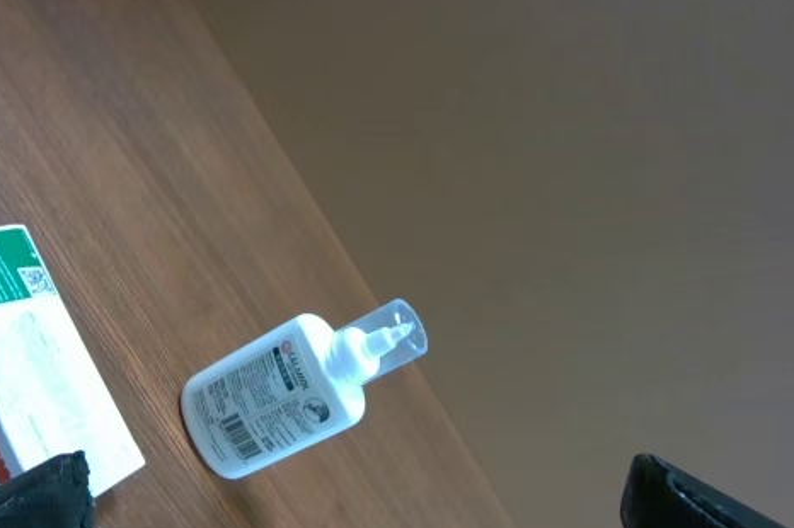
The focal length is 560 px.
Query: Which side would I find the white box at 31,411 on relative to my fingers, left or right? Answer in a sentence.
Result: The white box at 31,411 lies to the gripper's left.
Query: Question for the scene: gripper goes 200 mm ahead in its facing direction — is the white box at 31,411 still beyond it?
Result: No.
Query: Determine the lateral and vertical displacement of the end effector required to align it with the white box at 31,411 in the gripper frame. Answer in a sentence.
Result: Move the gripper 125 mm to the left and 62 mm down.
